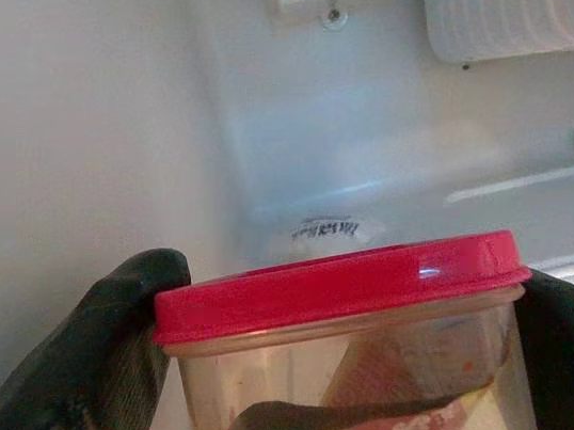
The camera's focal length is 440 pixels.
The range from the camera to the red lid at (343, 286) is 2.4 in.
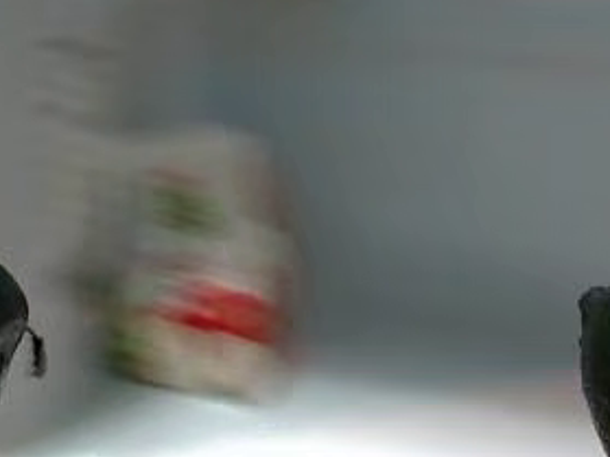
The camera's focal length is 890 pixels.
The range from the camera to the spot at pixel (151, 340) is 15.6 in.
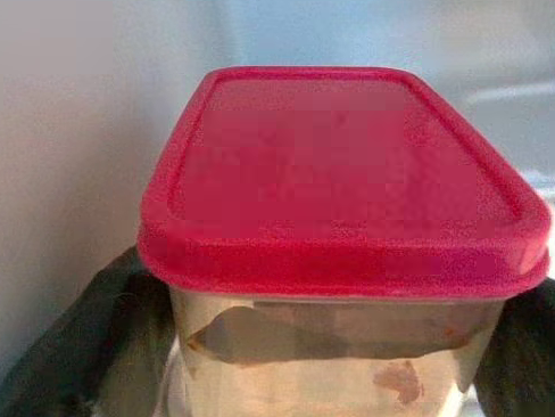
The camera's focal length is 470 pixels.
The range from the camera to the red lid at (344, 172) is 3.2 in.
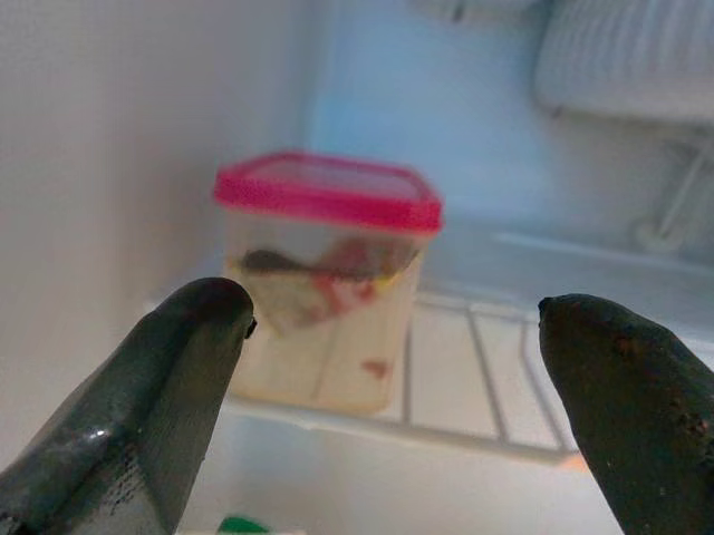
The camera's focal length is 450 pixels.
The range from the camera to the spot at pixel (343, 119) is 12.7 in.
